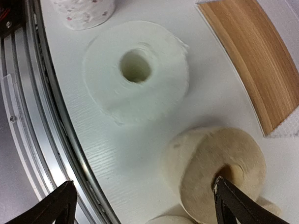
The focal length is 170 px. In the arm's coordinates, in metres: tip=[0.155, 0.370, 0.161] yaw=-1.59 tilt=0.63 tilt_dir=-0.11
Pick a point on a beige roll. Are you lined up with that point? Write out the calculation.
Beige roll: at (213, 170)
Where the gripper would land if it went straight down: (138, 157)
Error right in the image ≈ 0.070 m
Error up in the image ≈ -0.004 m
Image right, in the arm's axes = (cos(yaw), sin(yaw)) = (cos(-1.59), sin(-1.59)) = (-0.019, -1.000)
Image up, in the arm's axes = (-sin(yaw), cos(yaw)) = (1.000, -0.019)
Move = error right · image right + error up · image up = 0.070 · (-0.019, -1.000) + (-0.004) · (1.000, -0.019) = (-0.005, -0.070) m
New position = tip + move = (0.155, 0.370) + (-0.005, -0.070) = (0.150, 0.300) m
Distance to move = √((-0.005)² + (-0.070)²) = 0.070 m
Lined up (within 0.02 m)? 0.070 ≥ 0.02, so no
